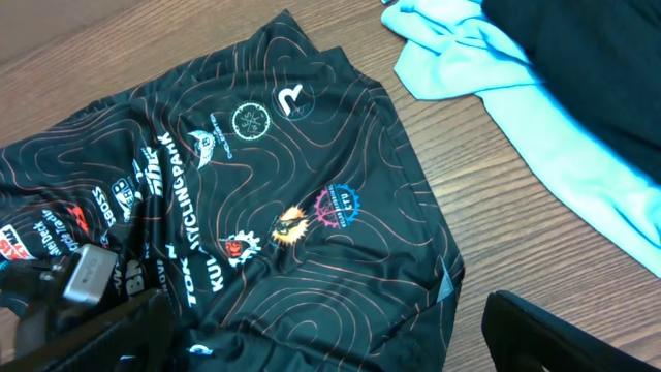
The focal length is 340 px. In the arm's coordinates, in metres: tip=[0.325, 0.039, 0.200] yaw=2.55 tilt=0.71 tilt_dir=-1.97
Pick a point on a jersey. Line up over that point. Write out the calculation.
Jersey: at (232, 172)
Spot straight below the gripper: (366, 285)
Gap right in the picture ≈ -0.133 m
Gap up in the picture ≈ 0.110 m
Picture right, in the arm's axes = (cos(yaw), sin(yaw)) = (cos(2.55), sin(2.55)) = (-0.830, 0.558)
Picture up, in the arm's axes = (-sin(yaw), cos(yaw)) = (-0.558, -0.830)
Move = gap right × picture right + gap up × picture up = -0.133 × (-0.830, 0.558) + 0.110 × (-0.558, -0.830) = (0.049, -0.166) m
Goal = tip + move = (0.325, 0.039) + (0.049, -0.166) = (0.374, -0.127) m
Distance to move = √(0.049² + (-0.166)²) = 0.173 m
Lined up to begin with (within 0.02 m)? 0.173 ≥ 0.02, so no
